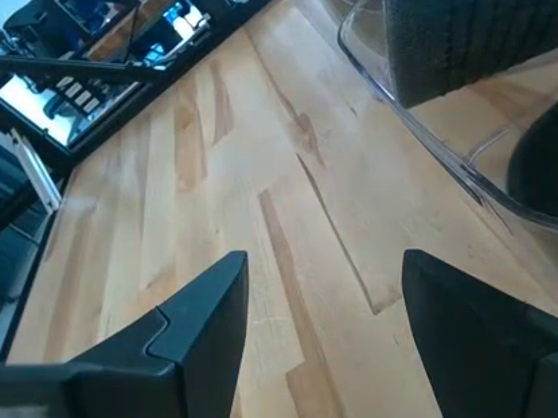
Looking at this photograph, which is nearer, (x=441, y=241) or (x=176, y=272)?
(x=441, y=241)

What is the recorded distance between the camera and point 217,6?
25.59 inches

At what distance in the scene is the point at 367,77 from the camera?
0.355 meters

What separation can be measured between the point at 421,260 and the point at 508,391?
0.037 m

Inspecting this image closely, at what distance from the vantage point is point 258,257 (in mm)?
304

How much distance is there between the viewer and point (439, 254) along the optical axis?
21.7 cm

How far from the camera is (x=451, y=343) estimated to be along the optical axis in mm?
81

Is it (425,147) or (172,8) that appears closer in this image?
(425,147)

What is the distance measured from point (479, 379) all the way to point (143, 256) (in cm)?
37.1

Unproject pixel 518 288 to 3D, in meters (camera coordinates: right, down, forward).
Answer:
(0.102, 0.034, 0.183)

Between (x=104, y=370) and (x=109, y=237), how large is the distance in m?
0.477

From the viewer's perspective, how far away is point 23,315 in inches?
19.50

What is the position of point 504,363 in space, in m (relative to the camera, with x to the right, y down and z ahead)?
(0.034, 0.023, 0.065)

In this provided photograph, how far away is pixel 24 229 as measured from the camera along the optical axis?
3.152 metres

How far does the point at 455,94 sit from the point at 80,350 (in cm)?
35.5

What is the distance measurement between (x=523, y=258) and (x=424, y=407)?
0.078 m

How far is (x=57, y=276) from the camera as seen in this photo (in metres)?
0.504

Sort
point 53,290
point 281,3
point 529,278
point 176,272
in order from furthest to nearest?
point 281,3 → point 53,290 → point 176,272 → point 529,278

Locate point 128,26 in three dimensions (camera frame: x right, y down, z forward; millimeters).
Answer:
(-548, -666, 1596)

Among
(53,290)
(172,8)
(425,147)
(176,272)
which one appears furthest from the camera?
(172,8)

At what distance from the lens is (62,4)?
5.995 ft

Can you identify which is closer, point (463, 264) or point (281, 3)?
point (463, 264)

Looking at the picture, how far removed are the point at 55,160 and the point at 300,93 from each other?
49.9 centimetres
